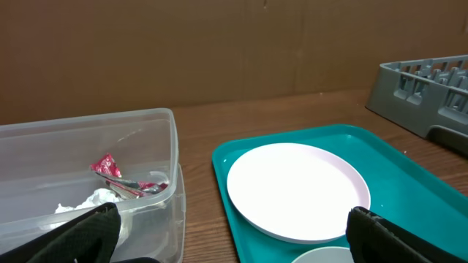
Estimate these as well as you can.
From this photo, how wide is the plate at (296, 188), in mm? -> Approx. 182 millimetres
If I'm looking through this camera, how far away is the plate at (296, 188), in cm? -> Approx. 33.7 centimetres
